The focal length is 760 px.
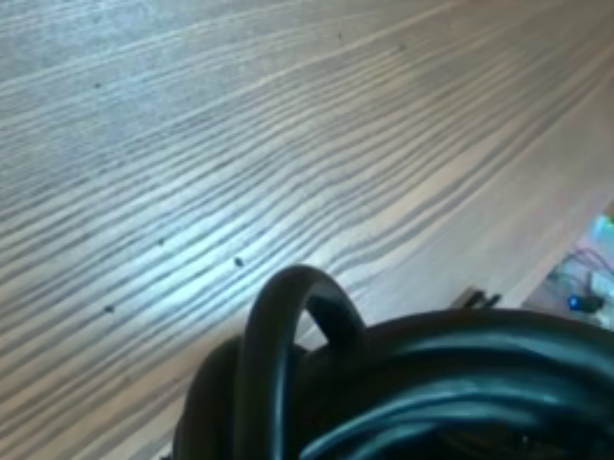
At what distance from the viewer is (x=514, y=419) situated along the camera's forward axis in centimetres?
9.8

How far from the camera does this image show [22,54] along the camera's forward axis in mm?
255

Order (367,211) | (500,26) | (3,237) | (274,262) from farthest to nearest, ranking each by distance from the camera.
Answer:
(500,26) → (367,211) → (274,262) → (3,237)

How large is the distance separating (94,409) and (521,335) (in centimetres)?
24.9

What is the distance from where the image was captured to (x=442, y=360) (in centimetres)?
9.7

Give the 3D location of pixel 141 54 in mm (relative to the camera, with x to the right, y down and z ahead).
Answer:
(-66, -70, 297)

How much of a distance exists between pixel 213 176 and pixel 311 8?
0.103 m

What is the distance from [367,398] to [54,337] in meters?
0.222

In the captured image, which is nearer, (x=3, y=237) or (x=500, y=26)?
(x=3, y=237)

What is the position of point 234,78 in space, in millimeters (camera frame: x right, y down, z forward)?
(-33, -69, 342)

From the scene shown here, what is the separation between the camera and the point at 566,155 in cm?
70.1

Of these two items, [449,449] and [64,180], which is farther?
[64,180]

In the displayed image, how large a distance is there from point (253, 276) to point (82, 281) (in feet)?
0.345

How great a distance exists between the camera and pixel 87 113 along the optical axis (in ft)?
0.923

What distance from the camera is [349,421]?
0.303 feet

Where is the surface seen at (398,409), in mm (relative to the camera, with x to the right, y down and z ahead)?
(11, 22, 95)

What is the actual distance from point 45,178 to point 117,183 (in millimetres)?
34

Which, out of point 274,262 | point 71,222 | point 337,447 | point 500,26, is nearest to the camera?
point 337,447

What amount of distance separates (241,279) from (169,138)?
87 millimetres

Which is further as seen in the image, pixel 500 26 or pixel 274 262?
pixel 500 26

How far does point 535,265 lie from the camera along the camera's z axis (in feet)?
2.271

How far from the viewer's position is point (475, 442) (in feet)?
0.326

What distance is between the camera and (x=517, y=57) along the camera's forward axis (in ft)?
1.903
